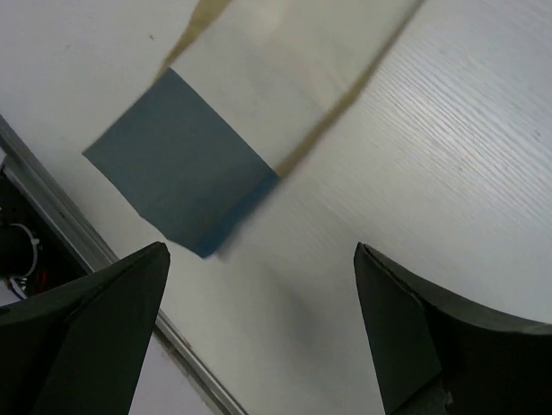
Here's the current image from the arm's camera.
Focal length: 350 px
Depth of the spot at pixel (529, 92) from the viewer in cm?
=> 24.3
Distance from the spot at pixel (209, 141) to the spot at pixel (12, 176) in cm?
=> 34.0
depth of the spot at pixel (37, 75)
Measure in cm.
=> 42.2
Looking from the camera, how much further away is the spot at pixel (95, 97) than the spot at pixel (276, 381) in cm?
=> 6.7
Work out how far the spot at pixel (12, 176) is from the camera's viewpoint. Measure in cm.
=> 44.6
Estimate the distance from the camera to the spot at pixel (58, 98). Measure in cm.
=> 41.1
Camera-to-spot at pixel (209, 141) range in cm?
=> 26.7
